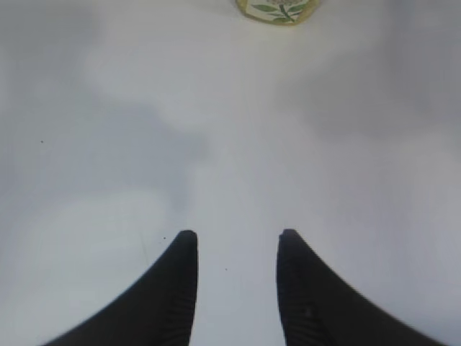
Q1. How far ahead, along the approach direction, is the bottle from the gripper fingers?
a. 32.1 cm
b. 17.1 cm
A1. b.

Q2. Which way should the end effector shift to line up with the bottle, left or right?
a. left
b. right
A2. b.

